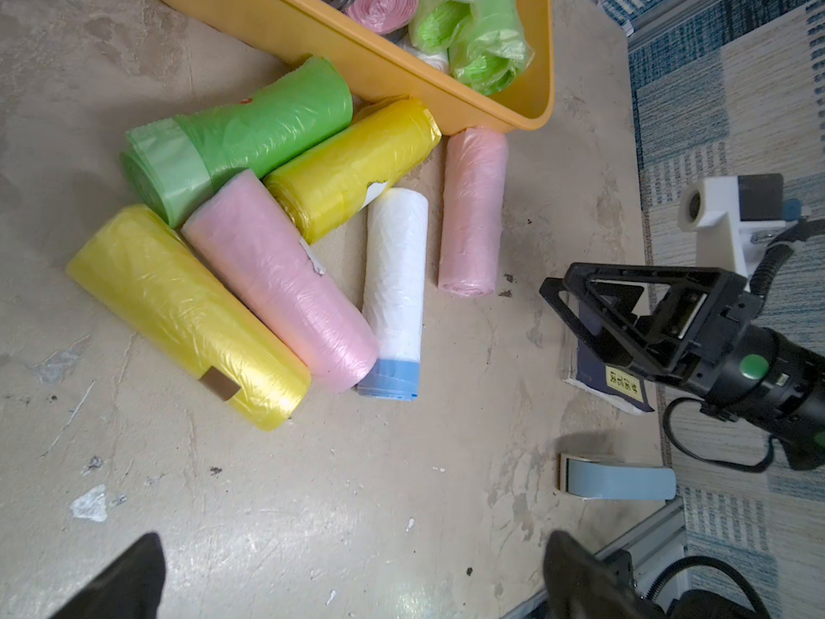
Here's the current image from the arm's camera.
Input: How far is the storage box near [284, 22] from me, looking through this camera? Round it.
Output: Roughly 0.23 metres from the viewpoint.
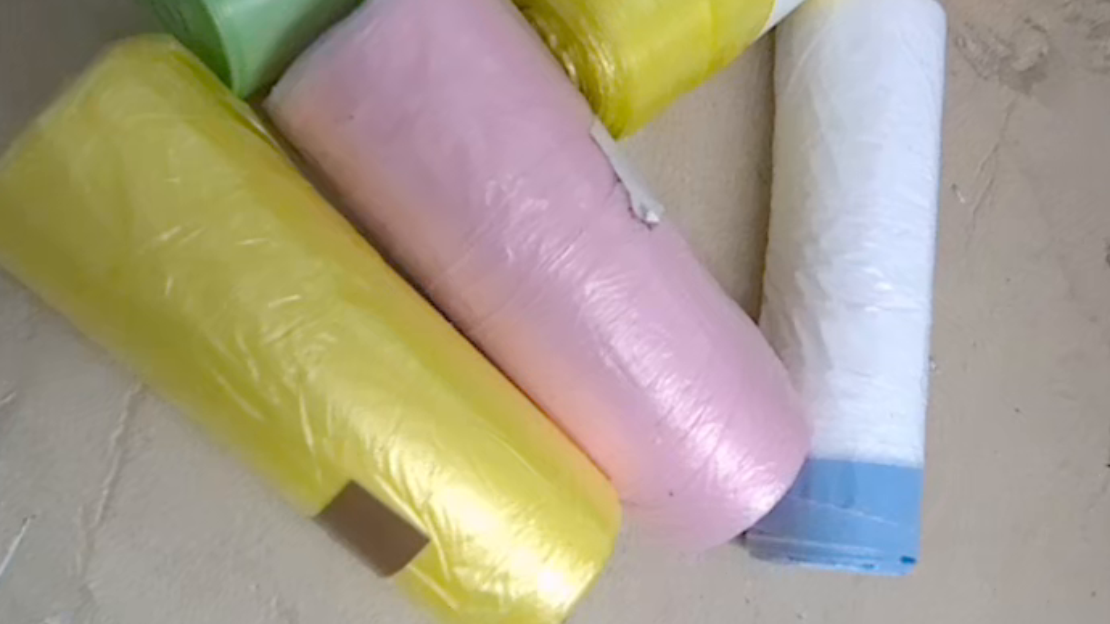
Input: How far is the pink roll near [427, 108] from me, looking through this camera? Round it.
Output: Roughly 0.21 metres from the viewpoint.
